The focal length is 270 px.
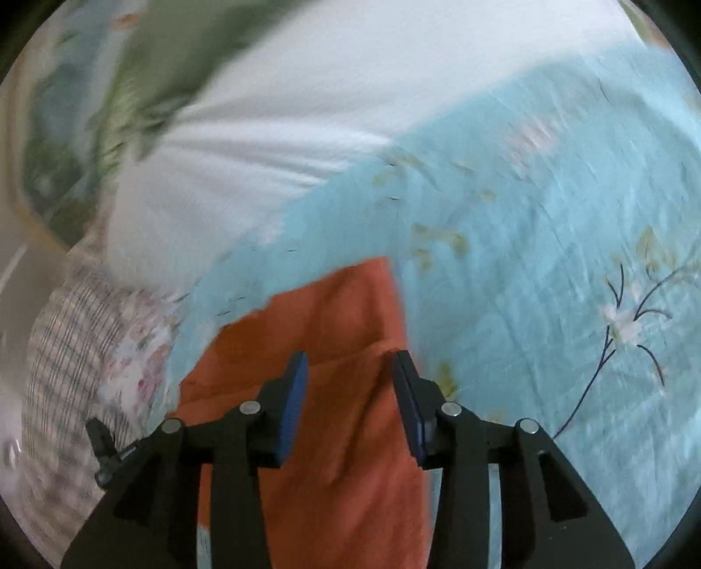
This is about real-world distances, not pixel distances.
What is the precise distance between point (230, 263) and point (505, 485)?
1.973 ft

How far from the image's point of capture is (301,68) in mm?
274

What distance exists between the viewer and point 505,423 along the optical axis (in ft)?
0.39

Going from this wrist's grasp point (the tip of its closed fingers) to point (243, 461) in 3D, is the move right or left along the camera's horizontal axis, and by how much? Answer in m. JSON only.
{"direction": "left", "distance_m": 0.030}

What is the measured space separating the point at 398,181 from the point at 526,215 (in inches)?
6.81

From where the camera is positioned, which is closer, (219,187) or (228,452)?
(228,452)

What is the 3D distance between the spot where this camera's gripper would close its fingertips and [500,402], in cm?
9.3

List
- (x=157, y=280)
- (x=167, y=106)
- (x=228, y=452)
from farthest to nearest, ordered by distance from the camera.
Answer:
(x=157, y=280)
(x=167, y=106)
(x=228, y=452)

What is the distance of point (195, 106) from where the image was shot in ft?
1.01

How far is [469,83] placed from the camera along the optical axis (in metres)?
0.25

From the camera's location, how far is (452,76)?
0.823 ft

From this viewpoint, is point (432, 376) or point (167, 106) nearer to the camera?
point (432, 376)

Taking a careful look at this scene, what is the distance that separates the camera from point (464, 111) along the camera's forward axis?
278 mm

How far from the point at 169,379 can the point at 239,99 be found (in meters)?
0.71

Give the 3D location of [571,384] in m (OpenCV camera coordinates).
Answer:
(0.120, 0.051, 0.102)

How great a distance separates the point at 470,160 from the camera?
233 mm

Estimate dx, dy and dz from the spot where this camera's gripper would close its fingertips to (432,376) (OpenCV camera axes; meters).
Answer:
(0.057, 0.023, 0.043)

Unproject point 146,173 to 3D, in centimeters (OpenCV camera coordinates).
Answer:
(-40.6, -23.3, 39.6)

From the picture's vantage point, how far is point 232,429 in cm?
7.1

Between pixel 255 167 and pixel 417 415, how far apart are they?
42.8 centimetres

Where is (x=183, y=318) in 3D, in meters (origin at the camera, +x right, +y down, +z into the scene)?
(-0.471, 0.084, 0.672)

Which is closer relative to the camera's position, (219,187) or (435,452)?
(435,452)

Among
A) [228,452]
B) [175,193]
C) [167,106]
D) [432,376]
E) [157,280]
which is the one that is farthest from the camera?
[157,280]

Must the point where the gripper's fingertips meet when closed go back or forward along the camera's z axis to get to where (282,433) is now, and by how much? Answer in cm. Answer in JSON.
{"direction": "back", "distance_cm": 5.3}

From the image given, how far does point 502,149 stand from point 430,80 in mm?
154

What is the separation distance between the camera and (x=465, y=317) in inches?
6.88
